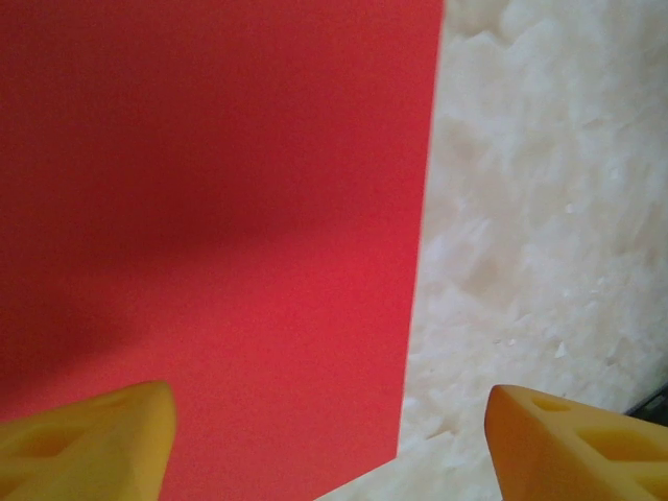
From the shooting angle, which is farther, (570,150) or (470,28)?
(570,150)

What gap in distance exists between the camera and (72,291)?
0.324ft

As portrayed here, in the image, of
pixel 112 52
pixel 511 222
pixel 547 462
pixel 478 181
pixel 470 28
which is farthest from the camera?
pixel 511 222

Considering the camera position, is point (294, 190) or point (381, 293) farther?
point (381, 293)

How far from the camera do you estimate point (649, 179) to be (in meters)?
0.282

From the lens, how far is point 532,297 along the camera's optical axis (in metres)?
0.228

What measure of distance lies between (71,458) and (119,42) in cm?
8.5

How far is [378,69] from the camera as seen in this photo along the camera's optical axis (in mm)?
134

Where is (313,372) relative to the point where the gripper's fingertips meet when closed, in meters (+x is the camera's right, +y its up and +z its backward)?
(-0.006, -0.009, -0.055)

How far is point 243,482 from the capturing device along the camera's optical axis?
0.143m

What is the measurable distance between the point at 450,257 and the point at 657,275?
0.901 feet

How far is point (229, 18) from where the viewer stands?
10.4cm

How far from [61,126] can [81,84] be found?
0.011m

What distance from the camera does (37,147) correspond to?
8.8cm

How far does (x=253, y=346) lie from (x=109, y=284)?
0.048 metres

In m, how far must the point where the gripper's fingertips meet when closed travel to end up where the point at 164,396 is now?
0.037

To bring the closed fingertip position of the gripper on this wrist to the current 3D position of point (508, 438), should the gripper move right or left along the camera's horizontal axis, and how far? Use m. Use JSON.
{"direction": "right", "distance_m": 0.037}

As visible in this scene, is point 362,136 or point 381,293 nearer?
point 362,136

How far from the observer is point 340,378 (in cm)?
15.8

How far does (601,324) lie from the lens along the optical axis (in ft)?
0.969

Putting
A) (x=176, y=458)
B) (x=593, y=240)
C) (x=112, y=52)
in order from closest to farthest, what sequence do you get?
1. (x=112, y=52)
2. (x=176, y=458)
3. (x=593, y=240)

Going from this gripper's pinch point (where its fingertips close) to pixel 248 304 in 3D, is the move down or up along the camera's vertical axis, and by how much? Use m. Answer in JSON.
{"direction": "up", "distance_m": 0.019}

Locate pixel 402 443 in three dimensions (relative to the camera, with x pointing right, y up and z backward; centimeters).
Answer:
(3.5, -8.8, -19.1)

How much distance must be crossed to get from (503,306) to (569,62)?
123mm

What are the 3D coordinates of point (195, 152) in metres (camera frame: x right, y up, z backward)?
(-0.034, 0.027, -0.107)

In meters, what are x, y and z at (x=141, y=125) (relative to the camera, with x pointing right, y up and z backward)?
(-0.045, 0.031, -0.099)
